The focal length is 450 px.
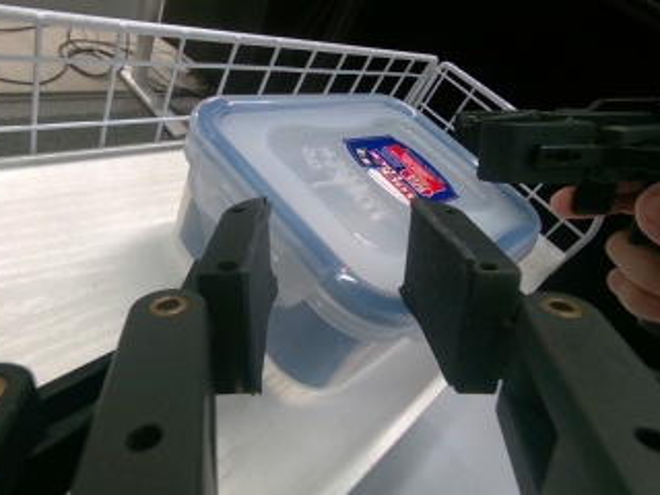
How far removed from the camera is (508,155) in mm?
178

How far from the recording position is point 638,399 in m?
0.050

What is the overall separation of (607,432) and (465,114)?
0.190 metres

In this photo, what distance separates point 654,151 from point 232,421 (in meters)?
0.286

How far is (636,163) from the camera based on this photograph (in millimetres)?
170

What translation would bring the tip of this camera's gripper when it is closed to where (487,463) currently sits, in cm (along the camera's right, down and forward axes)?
(13.9, 18.8, 29.8)

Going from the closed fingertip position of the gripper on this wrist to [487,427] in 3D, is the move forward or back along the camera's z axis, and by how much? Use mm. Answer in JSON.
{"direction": "forward", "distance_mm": 329}

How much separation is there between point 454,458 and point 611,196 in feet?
0.902

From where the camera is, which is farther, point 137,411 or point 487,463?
point 487,463

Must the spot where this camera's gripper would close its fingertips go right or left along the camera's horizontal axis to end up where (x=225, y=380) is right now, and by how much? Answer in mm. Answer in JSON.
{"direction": "left", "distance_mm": 23}

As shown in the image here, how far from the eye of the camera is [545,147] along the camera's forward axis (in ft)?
0.574

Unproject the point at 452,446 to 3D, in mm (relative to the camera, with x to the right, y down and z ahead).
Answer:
(110, 179, 407)

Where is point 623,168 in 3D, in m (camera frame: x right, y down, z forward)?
(0.110, -0.030, 0.172)

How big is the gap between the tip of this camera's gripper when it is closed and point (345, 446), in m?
0.270

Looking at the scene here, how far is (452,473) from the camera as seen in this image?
38.7 cm

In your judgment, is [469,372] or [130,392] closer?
[130,392]

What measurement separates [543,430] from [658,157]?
145 millimetres

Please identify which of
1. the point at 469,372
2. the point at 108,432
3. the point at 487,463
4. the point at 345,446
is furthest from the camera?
the point at 487,463

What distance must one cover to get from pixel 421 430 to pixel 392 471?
0.055m

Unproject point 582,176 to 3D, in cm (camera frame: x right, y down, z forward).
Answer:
(9.9, -2.8, 18.0)

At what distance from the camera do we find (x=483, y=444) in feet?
1.393

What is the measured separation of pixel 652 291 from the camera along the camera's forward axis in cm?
21.6

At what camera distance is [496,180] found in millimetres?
183

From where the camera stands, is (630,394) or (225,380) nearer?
(630,394)

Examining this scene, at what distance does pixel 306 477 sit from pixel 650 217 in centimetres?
25.9

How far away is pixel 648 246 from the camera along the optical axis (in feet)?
0.728

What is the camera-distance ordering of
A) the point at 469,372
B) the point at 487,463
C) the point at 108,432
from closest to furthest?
1. the point at 108,432
2. the point at 469,372
3. the point at 487,463
